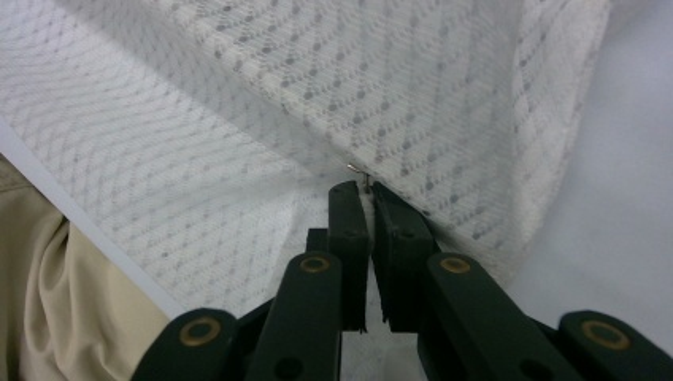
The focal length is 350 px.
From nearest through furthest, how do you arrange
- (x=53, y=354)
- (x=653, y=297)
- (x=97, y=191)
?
(x=653, y=297) < (x=97, y=191) < (x=53, y=354)

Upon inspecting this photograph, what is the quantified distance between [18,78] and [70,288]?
123mm

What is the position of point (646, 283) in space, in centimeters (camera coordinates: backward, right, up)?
(-10.0, 9.1, -2.7)

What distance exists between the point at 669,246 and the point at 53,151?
0.736 feet

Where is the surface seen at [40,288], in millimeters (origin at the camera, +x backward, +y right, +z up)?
(-208, -180, -60)

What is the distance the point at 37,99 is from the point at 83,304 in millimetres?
122

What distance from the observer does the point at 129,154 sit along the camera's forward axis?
0.132 metres

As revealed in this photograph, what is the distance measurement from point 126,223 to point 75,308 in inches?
4.73

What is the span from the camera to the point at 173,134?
4.99 inches

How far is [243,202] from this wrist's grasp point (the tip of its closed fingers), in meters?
0.041

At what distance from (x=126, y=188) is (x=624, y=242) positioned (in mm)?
169

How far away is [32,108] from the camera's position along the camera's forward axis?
5.87 inches

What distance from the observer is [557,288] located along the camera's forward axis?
0.105 m

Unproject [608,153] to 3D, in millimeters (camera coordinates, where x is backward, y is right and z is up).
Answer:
(-103, 82, 11)

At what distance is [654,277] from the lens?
0.100 metres

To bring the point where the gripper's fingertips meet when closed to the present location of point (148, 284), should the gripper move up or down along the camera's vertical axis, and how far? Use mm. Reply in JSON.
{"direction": "down", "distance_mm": 28}

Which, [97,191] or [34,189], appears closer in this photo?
[97,191]

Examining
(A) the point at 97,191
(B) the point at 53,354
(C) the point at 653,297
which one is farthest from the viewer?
(B) the point at 53,354

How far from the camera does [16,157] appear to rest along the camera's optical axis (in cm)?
15.0

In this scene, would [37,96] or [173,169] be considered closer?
[173,169]

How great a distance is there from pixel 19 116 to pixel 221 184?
0.350 feet

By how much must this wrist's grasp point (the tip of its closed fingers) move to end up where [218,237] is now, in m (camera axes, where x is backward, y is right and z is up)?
(-0.006, -0.049, -0.010)

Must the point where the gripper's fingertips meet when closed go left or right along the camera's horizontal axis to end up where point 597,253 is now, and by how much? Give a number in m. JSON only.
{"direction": "right", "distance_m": 0.070}

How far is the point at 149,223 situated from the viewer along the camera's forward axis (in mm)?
126

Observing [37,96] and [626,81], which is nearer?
[626,81]

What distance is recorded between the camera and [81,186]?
14.2 cm

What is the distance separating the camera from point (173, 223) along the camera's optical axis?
12.3cm
